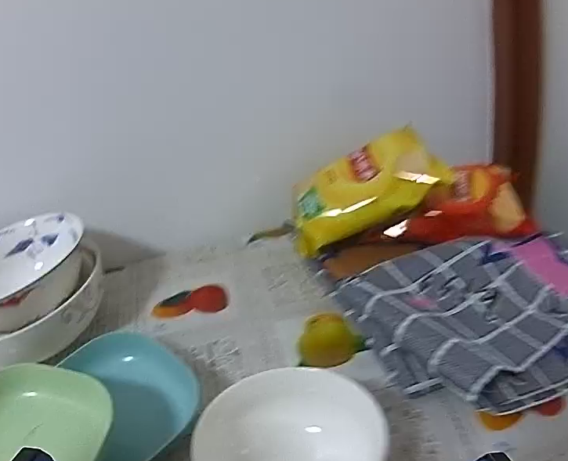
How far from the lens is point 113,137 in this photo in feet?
1.793

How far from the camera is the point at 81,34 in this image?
486mm

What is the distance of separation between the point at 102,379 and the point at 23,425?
8.9cm

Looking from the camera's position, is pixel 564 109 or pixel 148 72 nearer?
pixel 148 72

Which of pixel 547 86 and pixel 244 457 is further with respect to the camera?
pixel 547 86

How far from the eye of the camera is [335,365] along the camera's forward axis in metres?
0.406

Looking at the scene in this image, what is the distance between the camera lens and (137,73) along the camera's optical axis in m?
0.525

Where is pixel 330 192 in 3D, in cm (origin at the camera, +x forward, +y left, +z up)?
(52.9, -5.1, 4.2)

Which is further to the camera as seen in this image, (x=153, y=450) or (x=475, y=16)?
(x=475, y=16)

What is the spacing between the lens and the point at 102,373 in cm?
40.0

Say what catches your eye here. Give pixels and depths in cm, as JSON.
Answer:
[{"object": "white bowl", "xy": [289, 448], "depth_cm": 31.6}]

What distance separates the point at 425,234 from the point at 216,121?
0.278 meters

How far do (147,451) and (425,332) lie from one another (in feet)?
0.762

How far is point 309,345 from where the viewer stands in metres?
0.423

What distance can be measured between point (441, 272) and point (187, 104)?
344 millimetres

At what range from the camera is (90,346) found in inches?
15.84

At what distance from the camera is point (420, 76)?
0.623 meters

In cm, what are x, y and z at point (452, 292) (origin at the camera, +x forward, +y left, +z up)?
(41.5, -15.2, -5.2)
